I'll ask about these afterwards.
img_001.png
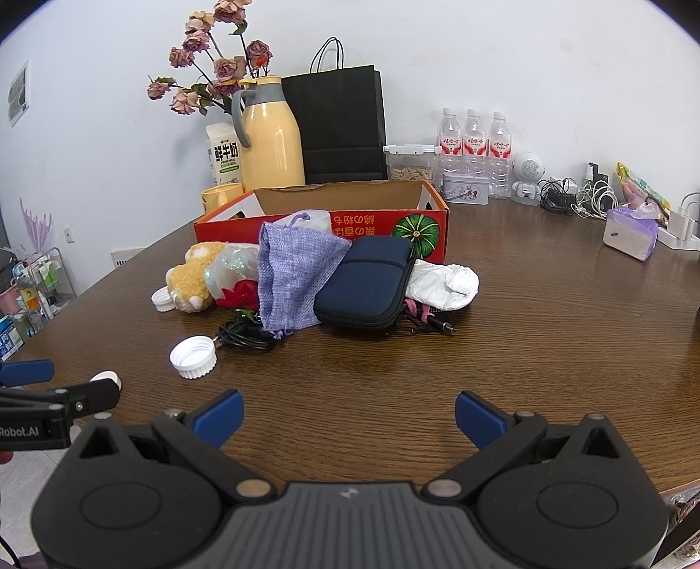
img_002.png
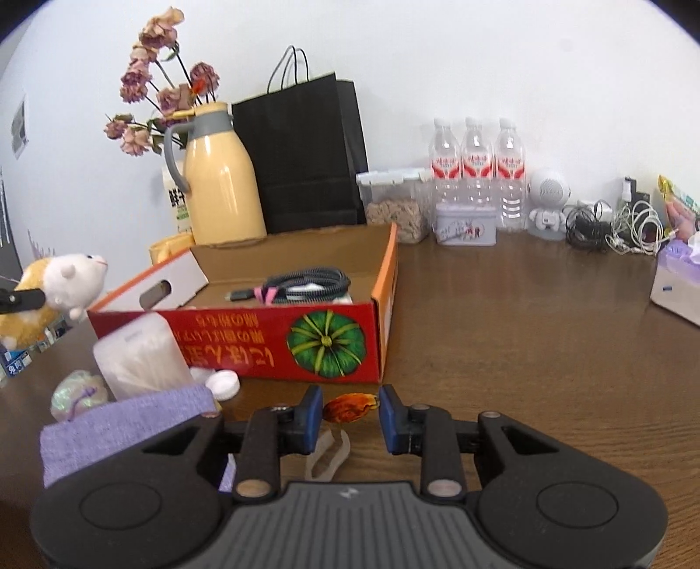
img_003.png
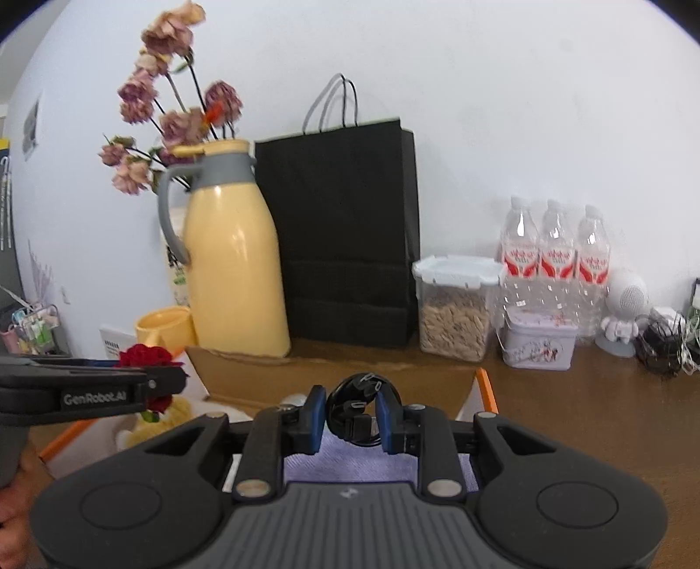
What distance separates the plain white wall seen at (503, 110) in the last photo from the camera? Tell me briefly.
Approximately 39.6 cm.

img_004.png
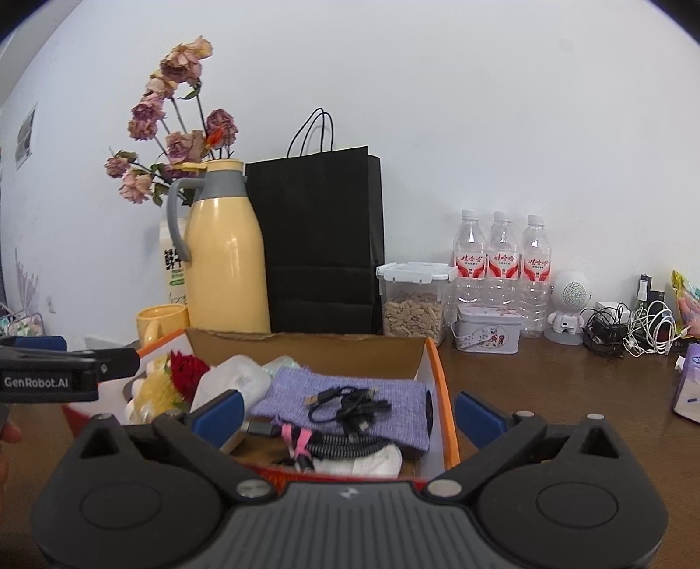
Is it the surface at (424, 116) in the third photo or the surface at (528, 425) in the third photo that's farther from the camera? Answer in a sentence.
I'd go with the surface at (424, 116) in the third photo.

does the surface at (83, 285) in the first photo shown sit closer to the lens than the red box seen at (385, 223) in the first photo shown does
no

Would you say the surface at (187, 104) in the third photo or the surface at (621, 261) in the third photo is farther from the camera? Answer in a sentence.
The surface at (187, 104) in the third photo is the farther one.

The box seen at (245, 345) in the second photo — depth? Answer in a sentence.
Its depth is about 24.8 cm.

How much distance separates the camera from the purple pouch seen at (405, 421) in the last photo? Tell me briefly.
About 23.8 cm.

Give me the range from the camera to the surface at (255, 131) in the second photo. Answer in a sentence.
Its depth is about 56.3 cm.

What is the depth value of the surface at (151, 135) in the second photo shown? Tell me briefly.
Close to 54.5 cm.

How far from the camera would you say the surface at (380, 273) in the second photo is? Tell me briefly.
Roughly 24.9 cm from the viewpoint.

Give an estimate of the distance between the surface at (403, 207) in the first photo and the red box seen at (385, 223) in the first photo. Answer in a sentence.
I'd say 22.9 cm.

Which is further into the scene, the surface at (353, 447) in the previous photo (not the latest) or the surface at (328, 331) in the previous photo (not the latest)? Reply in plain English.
The surface at (328, 331) in the previous photo (not the latest), by depth.

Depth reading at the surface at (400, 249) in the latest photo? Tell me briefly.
Roughly 61.4 cm.

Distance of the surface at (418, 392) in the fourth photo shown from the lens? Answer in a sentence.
That's 28.2 cm.

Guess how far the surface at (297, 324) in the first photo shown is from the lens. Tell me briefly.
28.0 cm, roughly.

